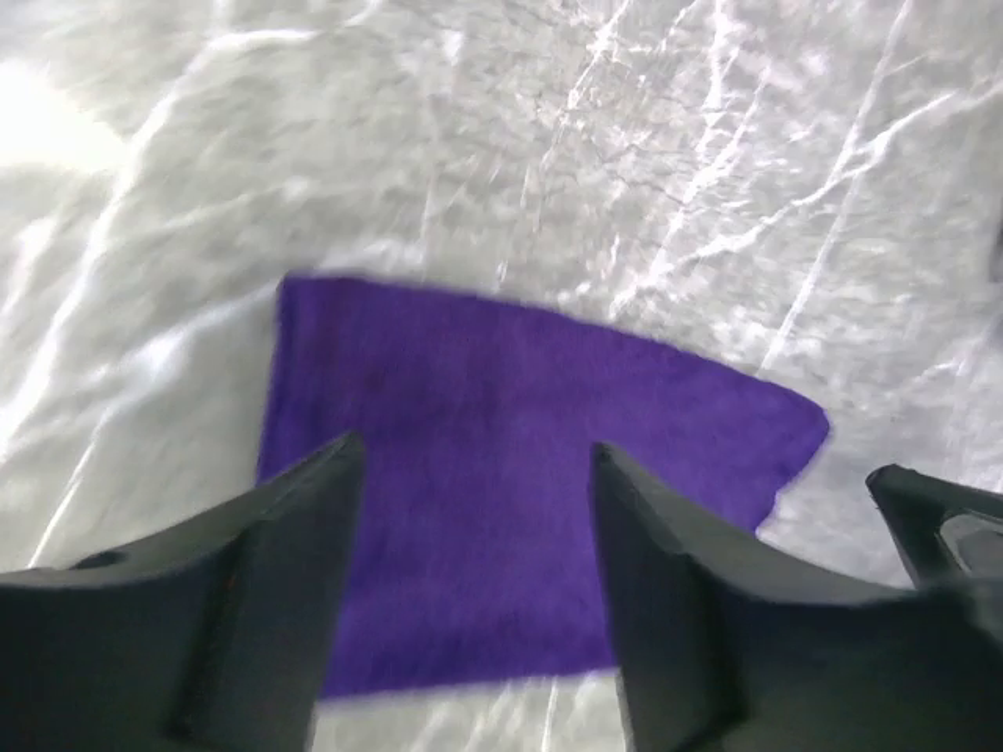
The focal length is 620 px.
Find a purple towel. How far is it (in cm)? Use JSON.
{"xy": [478, 400], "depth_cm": 24.0}
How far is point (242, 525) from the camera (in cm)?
9.0
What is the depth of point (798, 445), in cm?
36.0
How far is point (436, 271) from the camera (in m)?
0.226
